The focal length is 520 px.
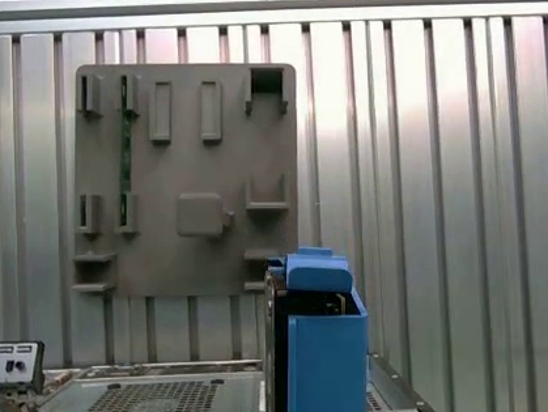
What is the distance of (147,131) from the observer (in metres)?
0.482

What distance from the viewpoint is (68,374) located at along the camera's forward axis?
0.437m

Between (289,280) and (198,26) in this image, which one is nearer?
(289,280)

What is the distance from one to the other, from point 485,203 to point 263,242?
21.6 cm

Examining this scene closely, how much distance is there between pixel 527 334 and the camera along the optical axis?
486mm

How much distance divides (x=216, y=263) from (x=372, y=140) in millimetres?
189

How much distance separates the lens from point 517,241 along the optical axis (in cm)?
49.1

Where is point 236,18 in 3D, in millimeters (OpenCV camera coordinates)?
(-36, -178, 498)

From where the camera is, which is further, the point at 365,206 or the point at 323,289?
the point at 365,206

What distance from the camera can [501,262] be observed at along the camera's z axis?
0.490 metres

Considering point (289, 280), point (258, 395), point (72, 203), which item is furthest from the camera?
point (72, 203)

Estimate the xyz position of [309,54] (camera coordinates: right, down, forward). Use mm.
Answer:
(34, -146, 503)

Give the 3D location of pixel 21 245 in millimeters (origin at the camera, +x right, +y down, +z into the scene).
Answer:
(-236, 37, 483)

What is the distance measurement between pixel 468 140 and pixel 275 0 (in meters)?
0.230

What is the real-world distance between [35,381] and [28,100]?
27.1 centimetres

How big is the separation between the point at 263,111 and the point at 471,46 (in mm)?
215

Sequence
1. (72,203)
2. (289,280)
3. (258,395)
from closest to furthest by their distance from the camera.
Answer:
(289,280) → (258,395) → (72,203)

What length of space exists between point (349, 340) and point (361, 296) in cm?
37.2

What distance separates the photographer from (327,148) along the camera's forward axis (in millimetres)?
494

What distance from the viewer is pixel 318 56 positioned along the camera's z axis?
499 mm

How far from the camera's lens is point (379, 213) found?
491 millimetres

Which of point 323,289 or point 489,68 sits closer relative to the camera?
point 323,289

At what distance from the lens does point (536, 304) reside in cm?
48.7
